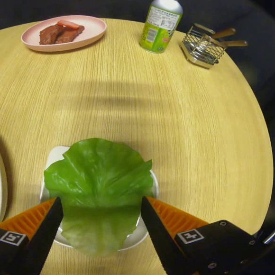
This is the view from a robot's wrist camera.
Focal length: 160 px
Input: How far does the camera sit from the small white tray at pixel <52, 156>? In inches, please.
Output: About 6.8 in.
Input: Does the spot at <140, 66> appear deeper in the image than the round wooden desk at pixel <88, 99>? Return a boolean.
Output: True
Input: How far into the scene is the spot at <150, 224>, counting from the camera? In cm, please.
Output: About 11.4 cm.
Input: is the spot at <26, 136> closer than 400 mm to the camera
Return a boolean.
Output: True
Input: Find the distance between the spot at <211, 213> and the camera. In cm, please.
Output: About 20.7 cm.
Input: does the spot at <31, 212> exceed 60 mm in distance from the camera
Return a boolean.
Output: True
